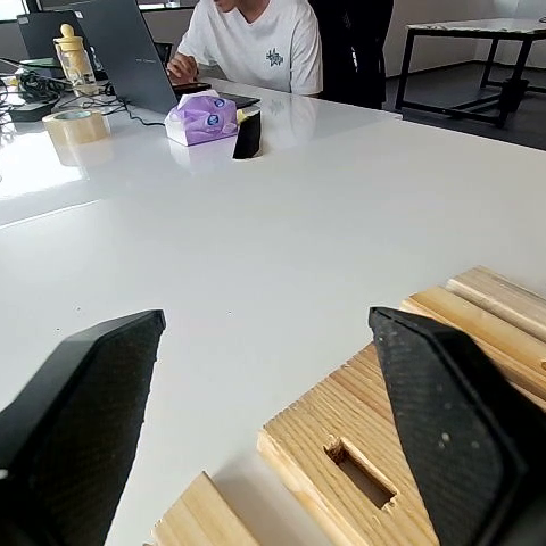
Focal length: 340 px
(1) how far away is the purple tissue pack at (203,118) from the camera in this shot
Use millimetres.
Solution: 641 mm
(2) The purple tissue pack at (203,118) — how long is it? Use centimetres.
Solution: 13.7 cm
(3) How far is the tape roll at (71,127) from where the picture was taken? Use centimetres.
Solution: 69.3 cm
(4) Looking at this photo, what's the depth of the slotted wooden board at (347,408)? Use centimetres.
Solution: 20.1 cm
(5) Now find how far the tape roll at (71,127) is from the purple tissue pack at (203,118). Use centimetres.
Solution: 27.7 cm
